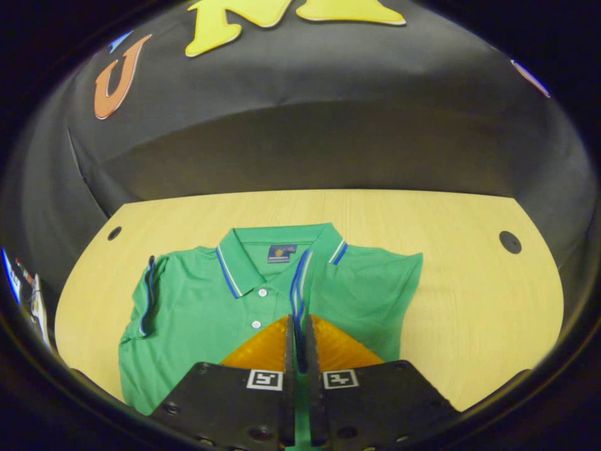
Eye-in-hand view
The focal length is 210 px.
What depth would a depth sensor at the camera report for the green polo shirt located at (190, 313) in millimeters?

191 mm

What depth would a depth sensor at the camera report for point (335, 322) in millimeters?

172 mm

What depth would a depth sensor at the camera report for point (239, 210) in millimeters?

350 mm

What depth would a depth sensor at the camera report for point (348, 259) in millimeters?

232 mm

What depth would a depth sensor at the camera report for point (305, 163) in millimeters?

315 mm

What depth would a depth sensor at the camera report for point (143, 273) in millimeters?

241 mm

what depth is point (206, 219) at
Give it in millimeters.

340 mm

